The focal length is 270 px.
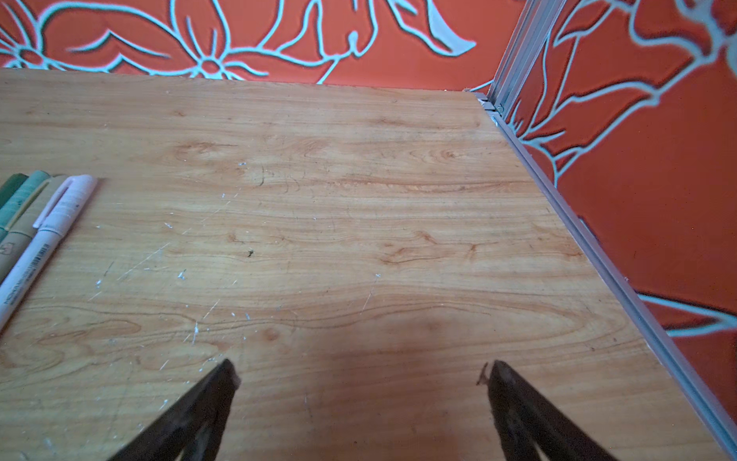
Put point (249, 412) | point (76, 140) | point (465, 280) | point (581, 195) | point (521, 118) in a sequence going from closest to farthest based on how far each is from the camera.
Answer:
1. point (249, 412)
2. point (465, 280)
3. point (76, 140)
4. point (581, 195)
5. point (521, 118)

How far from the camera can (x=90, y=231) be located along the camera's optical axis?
0.199 meters

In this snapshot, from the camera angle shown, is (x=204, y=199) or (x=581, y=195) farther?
(x=581, y=195)

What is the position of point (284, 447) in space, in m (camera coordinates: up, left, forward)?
(-0.105, 0.044, 0.138)

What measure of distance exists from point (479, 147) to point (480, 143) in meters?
0.010

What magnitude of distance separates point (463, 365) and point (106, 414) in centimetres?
20.2

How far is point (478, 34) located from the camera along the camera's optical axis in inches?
15.48

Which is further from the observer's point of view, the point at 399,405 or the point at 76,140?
the point at 76,140

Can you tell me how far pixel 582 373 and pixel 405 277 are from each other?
0.416 ft

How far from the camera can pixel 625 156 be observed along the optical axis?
287 millimetres

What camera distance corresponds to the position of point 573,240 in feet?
0.823

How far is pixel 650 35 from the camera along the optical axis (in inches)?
10.31

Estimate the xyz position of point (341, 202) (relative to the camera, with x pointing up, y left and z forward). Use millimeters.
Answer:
(25, 25, 246)

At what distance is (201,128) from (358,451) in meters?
0.320

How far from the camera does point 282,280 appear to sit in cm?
19.3

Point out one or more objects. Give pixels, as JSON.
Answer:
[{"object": "pink pen", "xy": [36, 249]}]

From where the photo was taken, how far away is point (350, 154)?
293 millimetres

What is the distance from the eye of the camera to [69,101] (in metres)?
0.294
